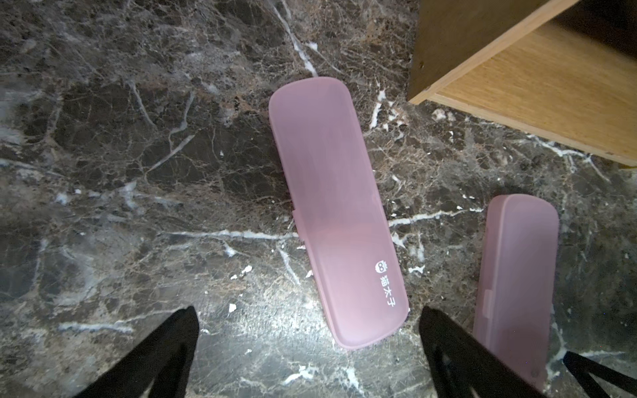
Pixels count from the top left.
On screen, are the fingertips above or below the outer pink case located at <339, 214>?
below
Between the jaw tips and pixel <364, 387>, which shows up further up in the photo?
the jaw tips
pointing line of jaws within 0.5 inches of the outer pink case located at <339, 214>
no
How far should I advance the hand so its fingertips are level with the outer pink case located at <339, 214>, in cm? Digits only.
9.7
